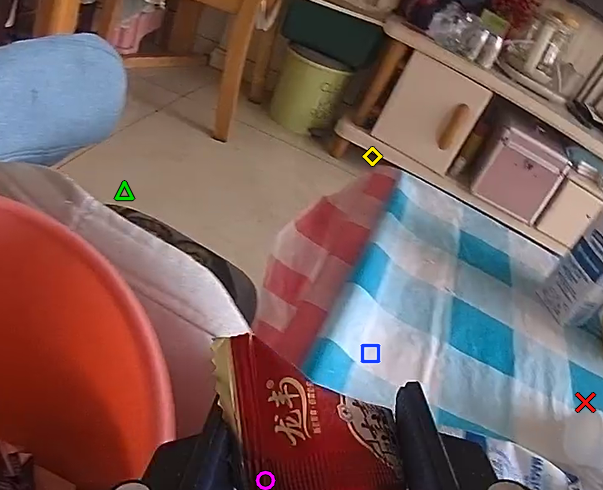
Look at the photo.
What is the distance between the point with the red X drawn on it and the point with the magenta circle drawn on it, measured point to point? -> Around 12.7 inches
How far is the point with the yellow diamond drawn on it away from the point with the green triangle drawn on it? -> Around 32.4 inches
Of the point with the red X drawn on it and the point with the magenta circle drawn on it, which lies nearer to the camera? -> The point with the magenta circle drawn on it
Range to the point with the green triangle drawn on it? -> Around 43.1 inches
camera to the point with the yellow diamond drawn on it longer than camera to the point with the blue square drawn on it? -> Yes
